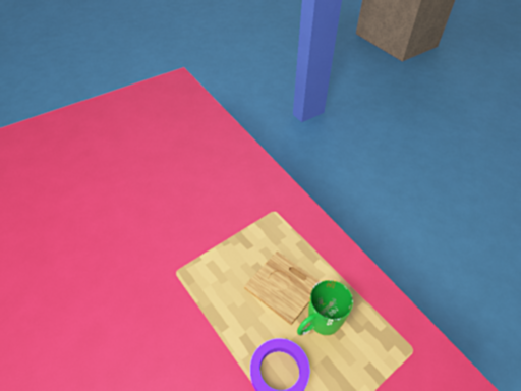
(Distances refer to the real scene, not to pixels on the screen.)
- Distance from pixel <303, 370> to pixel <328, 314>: 5.3 inches
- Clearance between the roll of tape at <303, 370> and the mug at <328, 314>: 0.7 inches
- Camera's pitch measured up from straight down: 40°
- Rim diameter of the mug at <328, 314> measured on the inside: 3.1 inches
